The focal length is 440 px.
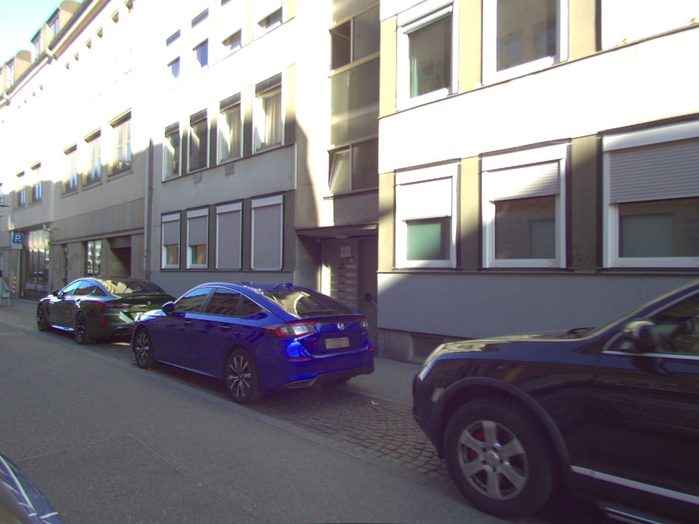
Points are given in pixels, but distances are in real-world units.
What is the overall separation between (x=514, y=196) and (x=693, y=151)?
2.03m

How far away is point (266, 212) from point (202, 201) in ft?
9.57

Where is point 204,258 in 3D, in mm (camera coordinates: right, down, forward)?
(-3827, -82, 11648)

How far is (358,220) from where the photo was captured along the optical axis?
907 cm

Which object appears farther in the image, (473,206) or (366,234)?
(366,234)

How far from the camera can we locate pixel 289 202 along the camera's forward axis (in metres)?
9.43

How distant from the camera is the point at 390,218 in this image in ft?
24.8

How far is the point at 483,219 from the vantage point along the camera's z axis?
20.9 ft

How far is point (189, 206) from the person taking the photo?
12.4m

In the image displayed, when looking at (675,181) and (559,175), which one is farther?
(559,175)

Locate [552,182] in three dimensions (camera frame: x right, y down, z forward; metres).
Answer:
(2.69, -1.02, 5.71)

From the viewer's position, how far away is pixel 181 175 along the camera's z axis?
41.9 ft

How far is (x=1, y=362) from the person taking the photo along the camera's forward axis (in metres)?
7.24

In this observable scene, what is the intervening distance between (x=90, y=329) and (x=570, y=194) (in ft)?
29.7

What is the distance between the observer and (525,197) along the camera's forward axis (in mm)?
6142

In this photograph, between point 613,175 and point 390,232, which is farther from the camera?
point 390,232

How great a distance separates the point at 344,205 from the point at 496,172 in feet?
12.5

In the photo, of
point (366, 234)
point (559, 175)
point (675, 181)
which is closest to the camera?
point (675, 181)

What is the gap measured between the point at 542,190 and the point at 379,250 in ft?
12.0

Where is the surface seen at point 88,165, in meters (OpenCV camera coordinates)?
(-11.30, -4.07, 19.16)

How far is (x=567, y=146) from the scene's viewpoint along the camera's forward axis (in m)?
5.60

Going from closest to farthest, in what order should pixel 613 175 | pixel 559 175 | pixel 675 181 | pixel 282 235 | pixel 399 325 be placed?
pixel 675 181
pixel 613 175
pixel 559 175
pixel 399 325
pixel 282 235

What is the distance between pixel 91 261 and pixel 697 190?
2012cm
